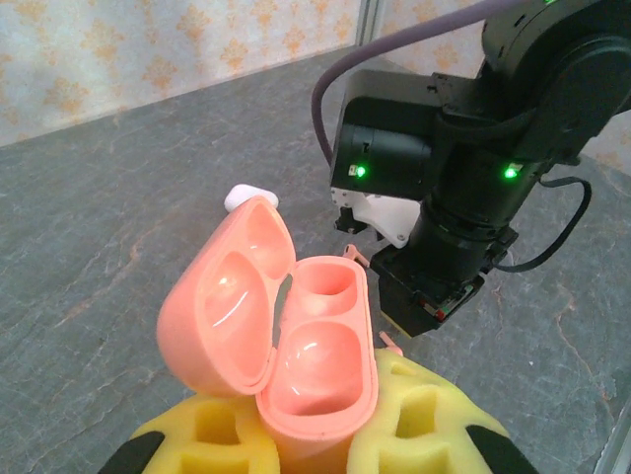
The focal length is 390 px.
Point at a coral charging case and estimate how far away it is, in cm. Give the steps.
Position in the image: (312, 384)
Opposite edges: (189, 266), (375, 398)
Apparent size = √((375 - 189)² + (398 - 266)²) = 228 px
Actual size ≈ 3.9 cm
Depth = focal length × actual size / apparent size = 390 × 3.9 / 228 = 6.7 cm
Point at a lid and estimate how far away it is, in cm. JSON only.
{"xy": [233, 330], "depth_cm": 6.9}
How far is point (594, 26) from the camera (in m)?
0.156
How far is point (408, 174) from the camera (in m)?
0.223
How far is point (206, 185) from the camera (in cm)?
49.3
